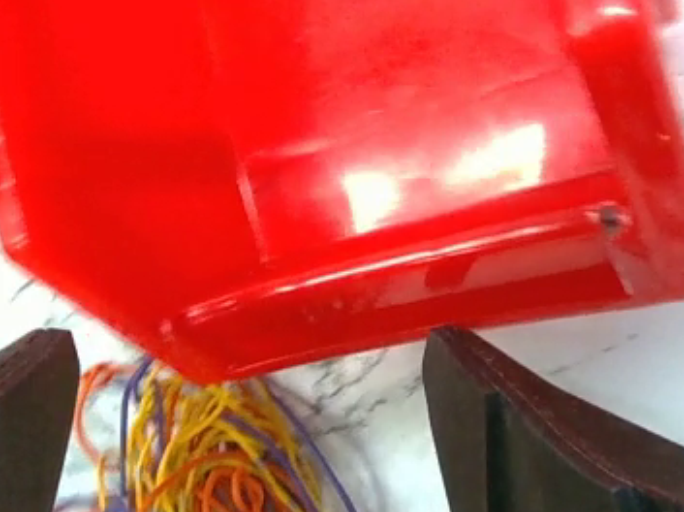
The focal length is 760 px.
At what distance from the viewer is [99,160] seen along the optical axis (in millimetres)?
160

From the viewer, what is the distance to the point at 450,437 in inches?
5.49

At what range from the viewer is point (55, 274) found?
0.142 meters

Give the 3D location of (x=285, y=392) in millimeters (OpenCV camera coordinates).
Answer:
(-16, 38, 213)

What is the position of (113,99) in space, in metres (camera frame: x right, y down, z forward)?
(-0.052, -0.035, 0.168)

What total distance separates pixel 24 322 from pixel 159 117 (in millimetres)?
117

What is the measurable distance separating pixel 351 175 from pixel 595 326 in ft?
0.220

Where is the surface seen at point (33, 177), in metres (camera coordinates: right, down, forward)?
(-0.059, -0.015, 0.142)

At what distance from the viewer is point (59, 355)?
13.2cm

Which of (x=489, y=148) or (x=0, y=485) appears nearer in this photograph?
(x=0, y=485)

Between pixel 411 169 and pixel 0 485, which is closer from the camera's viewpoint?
pixel 0 485

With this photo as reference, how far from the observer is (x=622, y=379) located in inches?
6.82

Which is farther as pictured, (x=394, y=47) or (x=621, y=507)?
(x=394, y=47)

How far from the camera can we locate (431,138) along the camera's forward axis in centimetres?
18.2

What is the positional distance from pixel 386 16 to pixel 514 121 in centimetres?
4.0

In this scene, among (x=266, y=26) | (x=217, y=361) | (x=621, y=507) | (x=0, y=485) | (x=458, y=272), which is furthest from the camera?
(x=266, y=26)

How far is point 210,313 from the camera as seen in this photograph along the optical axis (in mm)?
160

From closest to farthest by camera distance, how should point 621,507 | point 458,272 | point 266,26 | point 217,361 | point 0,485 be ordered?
point 621,507, point 0,485, point 458,272, point 217,361, point 266,26

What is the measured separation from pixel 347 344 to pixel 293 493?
0.067 metres

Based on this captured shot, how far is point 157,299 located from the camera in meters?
0.164

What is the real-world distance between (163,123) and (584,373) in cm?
11.4

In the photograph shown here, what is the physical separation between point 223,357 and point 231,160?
0.057m

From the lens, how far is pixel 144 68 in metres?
0.179
